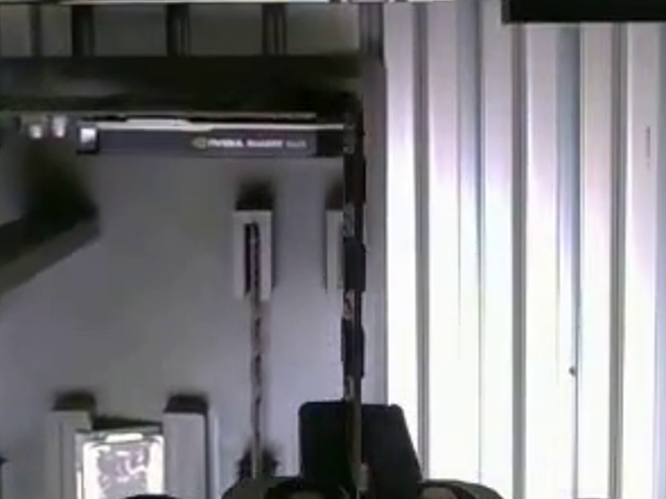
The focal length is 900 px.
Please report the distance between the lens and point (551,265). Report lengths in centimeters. It's about 36.8 cm away.
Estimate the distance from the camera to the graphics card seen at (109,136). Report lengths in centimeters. 28.3 cm or so.
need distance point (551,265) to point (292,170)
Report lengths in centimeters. Close to 11.2 cm.
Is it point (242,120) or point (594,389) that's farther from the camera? Point (594,389), it's more distant.
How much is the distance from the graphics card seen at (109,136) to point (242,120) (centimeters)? They're about 4.4 cm apart.
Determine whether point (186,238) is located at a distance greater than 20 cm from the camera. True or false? true
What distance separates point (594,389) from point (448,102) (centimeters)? It's about 13.2 cm.
